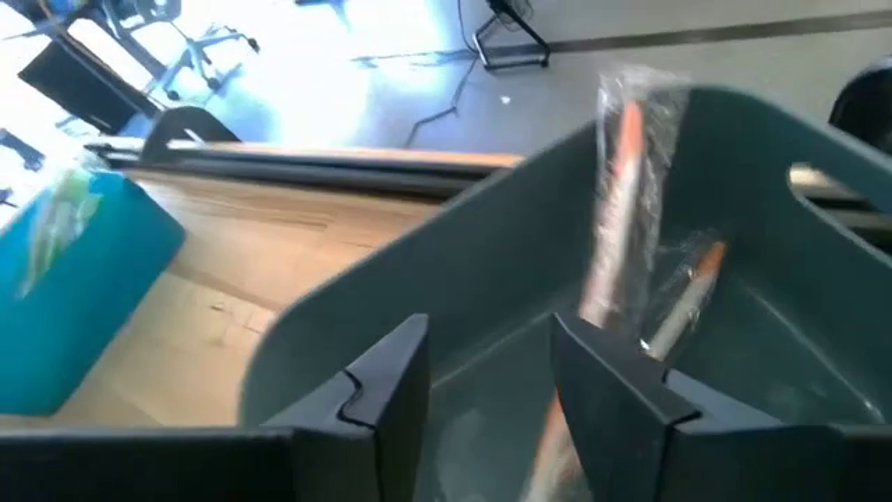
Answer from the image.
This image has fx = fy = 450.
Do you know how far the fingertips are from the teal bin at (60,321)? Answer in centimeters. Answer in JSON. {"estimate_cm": 35.6}
